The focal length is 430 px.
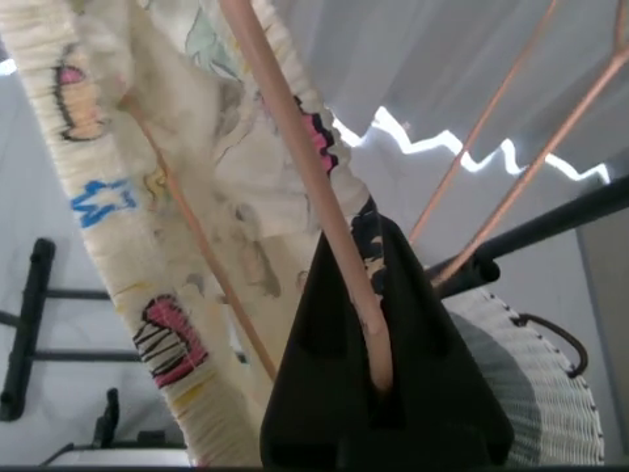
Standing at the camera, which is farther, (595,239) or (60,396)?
(595,239)

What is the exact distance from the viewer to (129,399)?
0.973 metres

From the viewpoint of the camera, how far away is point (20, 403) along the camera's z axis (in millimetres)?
895

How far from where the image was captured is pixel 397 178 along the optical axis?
1.233 m

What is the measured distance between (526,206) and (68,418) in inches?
54.03

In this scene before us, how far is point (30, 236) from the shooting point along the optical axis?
39.57 inches

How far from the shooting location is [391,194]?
4.007 feet

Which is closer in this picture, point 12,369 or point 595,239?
point 12,369

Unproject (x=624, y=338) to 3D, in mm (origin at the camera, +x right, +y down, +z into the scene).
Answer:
(950, 316, 1269)

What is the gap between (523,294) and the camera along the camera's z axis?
4.330 feet

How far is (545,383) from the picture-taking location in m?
0.838

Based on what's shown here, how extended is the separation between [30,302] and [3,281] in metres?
0.092

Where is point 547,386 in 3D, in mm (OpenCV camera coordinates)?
(468, 302, 838)

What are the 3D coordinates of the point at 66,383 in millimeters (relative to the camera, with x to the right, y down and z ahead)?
(-551, 327, 943)

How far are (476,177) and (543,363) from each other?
25.90 inches

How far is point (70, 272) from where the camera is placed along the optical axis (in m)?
1.010

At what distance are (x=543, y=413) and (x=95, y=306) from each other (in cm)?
102.2

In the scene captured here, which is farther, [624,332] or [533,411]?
[624,332]

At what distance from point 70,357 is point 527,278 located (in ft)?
4.217

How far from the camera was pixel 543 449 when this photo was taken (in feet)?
2.829

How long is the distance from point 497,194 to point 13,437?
139.6 centimetres
